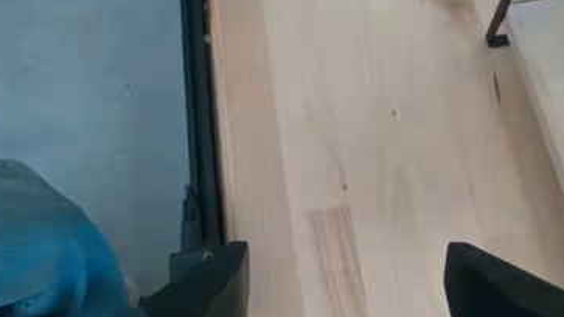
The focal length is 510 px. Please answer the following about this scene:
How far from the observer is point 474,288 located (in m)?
0.093

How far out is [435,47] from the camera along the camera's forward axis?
0.442 m

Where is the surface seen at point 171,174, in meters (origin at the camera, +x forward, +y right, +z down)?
(1.310, -0.279, 0.043)

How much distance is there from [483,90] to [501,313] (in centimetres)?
37.1

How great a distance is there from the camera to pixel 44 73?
1.483m

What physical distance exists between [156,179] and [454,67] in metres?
1.004

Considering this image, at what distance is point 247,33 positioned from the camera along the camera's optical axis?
0.469 m

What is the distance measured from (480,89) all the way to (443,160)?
73mm

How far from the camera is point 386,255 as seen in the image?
14.77 inches

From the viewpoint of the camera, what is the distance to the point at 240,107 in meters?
0.440

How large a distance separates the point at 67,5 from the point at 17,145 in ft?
1.518

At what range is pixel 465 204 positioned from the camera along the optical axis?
0.384m

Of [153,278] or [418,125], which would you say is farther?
[153,278]

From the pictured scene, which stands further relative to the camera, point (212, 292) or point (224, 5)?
point (224, 5)

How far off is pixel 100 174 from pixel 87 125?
6.17 inches

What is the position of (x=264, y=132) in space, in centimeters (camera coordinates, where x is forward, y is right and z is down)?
(42.8, -1.4, -2.1)

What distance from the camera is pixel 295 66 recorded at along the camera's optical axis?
44.9 centimetres

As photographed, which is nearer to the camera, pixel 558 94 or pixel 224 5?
pixel 558 94

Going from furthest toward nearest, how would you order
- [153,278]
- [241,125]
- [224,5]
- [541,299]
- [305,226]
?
[153,278], [224,5], [241,125], [305,226], [541,299]

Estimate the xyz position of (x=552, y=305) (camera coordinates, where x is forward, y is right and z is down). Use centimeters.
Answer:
(7.6, 4.2, 2.3)

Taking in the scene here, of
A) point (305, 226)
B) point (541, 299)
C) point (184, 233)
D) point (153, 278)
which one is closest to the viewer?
point (541, 299)

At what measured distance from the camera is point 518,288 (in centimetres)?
8.4

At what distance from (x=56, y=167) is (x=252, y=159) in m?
1.096
